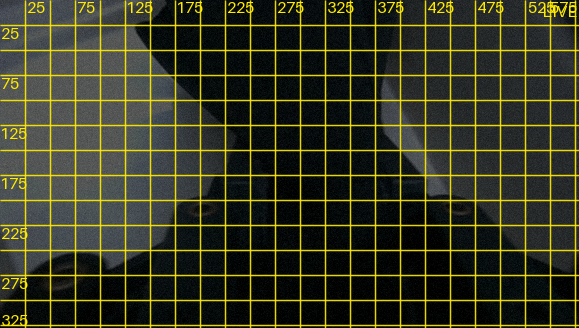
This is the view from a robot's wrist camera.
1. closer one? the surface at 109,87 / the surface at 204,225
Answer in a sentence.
The surface at 204,225 is closer to the camera.
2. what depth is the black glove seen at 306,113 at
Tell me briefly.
Approximately 0.080 m.
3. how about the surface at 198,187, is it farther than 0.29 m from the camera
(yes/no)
No
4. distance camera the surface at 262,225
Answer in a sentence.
It's roughly 0.085 m from the lens.
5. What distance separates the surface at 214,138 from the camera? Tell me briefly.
About 0.149 m.
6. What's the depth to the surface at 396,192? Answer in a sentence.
That's 0.083 m.
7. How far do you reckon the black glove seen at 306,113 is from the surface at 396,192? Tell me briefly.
Roughly 0.029 m.
